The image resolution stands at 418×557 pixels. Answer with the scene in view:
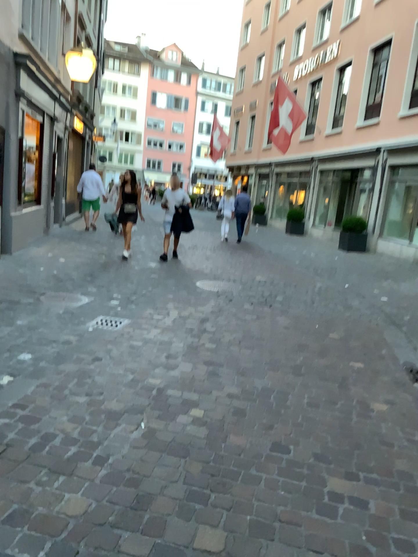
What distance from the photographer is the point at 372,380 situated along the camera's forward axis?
3.46 metres

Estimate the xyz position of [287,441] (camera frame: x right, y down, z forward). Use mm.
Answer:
(417, 892, 2445)

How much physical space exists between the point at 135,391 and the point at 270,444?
0.91 meters

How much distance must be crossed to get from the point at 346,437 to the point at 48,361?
1.99m

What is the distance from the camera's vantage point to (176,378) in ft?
10.2

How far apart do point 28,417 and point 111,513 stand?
2.86 feet

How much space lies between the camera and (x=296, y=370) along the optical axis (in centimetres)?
350

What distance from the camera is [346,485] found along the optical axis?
2.12 metres

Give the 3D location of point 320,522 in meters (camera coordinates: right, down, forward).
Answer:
(0.45, 1.00, 1.85)

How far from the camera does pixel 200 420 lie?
2.59 meters

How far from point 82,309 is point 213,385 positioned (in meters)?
2.00

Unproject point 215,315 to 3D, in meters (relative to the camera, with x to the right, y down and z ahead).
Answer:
(0.08, 0.44, 4.78)

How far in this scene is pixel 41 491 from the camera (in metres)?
1.86

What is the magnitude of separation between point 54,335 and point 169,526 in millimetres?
2311

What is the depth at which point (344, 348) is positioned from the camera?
13.5 feet

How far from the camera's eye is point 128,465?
209 centimetres

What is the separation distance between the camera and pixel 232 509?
1.88 meters
